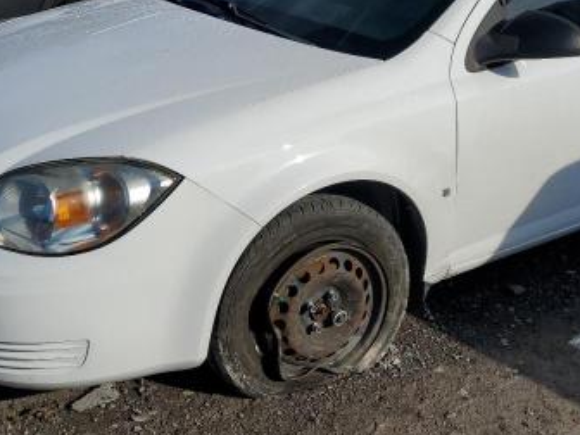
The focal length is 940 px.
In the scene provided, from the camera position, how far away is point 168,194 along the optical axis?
8.50ft

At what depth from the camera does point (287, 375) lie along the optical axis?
306 cm

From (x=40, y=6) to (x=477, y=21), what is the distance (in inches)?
115

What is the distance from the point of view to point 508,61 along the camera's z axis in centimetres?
315

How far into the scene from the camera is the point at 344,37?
3.19 meters

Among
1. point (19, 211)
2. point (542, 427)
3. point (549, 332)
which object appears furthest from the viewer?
point (549, 332)

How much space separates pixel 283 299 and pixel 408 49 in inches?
35.6

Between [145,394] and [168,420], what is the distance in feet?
0.56

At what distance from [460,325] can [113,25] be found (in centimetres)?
174

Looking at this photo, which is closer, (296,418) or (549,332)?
(296,418)

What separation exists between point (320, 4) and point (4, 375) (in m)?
1.67

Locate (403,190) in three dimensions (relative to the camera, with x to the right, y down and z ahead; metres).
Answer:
(0.37, -0.09, 3.03)

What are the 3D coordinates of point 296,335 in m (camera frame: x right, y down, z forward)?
(0.02, 0.37, 3.00)

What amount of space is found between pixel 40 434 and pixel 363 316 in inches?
42.1

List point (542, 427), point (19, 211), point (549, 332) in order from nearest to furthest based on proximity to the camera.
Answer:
point (19, 211) → point (542, 427) → point (549, 332)

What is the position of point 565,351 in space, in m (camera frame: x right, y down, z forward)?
(1.03, 0.50, 3.50)

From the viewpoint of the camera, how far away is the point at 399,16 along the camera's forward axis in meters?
3.19

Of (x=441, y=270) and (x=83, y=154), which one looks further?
(x=441, y=270)

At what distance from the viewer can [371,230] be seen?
3010mm

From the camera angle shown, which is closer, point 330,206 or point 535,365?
point 330,206

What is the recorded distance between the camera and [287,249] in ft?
9.27

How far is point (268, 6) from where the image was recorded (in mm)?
3522

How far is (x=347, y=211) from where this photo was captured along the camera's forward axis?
2.92 m
